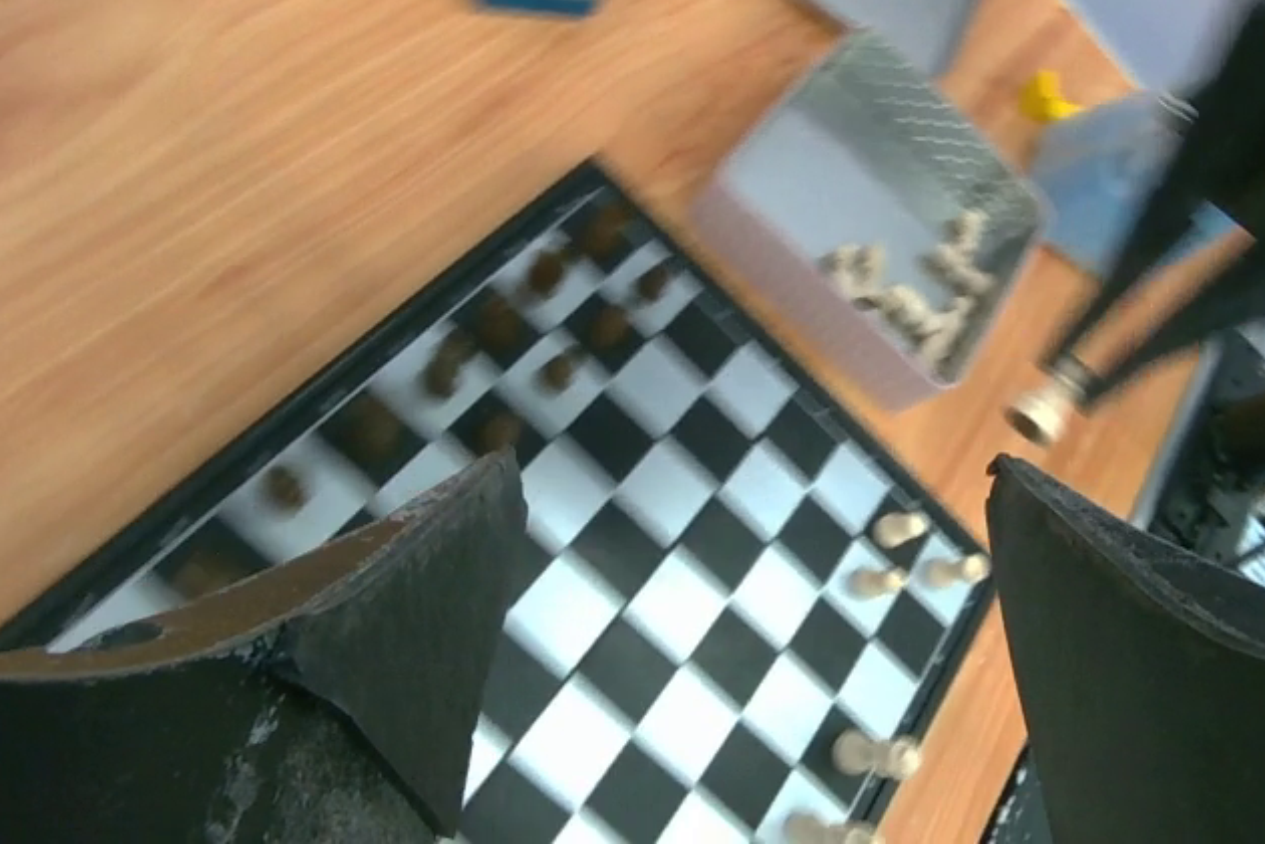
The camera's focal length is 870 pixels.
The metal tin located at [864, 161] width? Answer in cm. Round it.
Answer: Close to 18 cm.
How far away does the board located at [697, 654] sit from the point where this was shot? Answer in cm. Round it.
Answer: 38 cm from the camera.
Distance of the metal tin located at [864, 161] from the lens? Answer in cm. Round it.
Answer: About 55 cm from the camera.
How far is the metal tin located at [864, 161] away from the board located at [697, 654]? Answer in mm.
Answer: I get 321 mm.
